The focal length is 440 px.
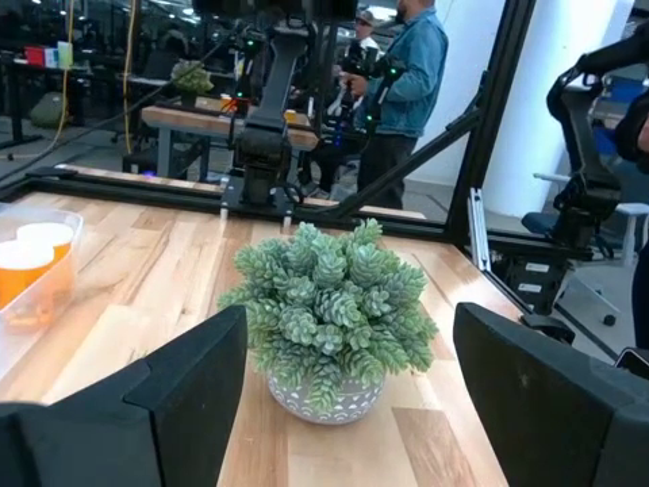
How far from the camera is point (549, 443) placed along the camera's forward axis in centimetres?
7.0

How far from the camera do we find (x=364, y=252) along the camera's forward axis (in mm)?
303

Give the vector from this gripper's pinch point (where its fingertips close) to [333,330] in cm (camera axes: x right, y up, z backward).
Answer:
(-0.2, -3.5, -16.9)

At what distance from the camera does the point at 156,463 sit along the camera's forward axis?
0.06 metres

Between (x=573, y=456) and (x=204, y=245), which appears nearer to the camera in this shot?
(x=573, y=456)

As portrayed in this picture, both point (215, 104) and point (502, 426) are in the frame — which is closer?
point (502, 426)

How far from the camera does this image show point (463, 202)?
2.516ft

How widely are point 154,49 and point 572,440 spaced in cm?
328.7

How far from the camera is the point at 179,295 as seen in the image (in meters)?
0.46

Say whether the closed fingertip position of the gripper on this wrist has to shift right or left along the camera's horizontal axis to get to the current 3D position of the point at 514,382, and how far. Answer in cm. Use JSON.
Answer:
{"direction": "right", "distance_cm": 2.6}

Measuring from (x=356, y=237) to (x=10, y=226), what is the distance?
0.37 metres

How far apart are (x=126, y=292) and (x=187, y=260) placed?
0.11 m

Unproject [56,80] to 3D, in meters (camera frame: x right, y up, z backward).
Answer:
(-2.144, 1.300, -3.434)

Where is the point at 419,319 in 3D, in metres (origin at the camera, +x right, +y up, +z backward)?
(0.068, -0.055, -0.315)

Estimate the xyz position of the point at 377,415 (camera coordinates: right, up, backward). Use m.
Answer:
(0.042, -0.137, -0.347)

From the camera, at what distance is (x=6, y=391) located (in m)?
0.30

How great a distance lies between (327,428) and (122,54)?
3741mm

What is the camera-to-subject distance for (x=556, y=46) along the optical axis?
121.23 inches

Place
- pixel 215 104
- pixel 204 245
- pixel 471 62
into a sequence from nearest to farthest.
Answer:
pixel 204 245
pixel 215 104
pixel 471 62

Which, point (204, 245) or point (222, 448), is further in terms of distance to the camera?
point (204, 245)

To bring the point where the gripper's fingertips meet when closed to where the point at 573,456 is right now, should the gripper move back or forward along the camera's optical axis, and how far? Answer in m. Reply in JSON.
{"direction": "back", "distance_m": 0.046}

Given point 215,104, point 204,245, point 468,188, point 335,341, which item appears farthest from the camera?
point 215,104

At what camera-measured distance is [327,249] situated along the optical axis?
12.12 inches

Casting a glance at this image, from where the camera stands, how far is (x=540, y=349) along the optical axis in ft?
0.25

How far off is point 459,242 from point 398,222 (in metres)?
0.11

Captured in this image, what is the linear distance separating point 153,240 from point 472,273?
1.550ft

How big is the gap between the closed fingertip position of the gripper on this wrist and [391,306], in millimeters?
203
